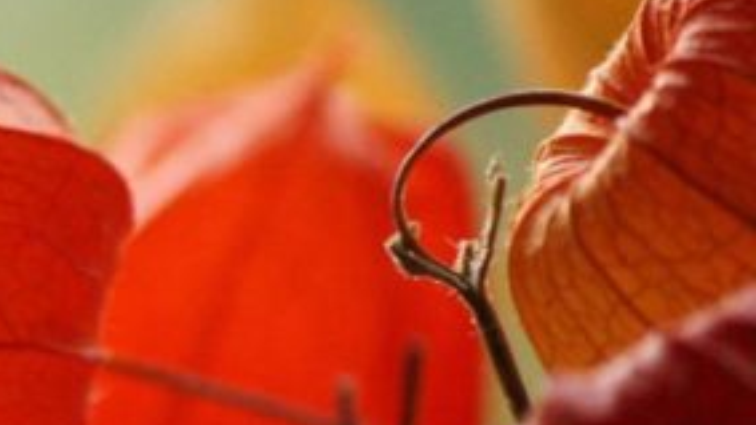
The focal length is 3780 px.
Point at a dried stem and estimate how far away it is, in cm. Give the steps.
Position in the image: (484, 244)
Endpoints: (498, 94), (514, 415)
Size in pixels = √((514 − 498)² + (415 − 94)²) = 321 px
Actual size ≈ 2.0 cm
Depth = focal length × actual size ÷ size in pixels = 3780 × 2.0 ÷ 321 = 23.6 cm
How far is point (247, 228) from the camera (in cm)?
30.5
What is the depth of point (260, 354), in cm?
30.5
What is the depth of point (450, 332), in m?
0.30
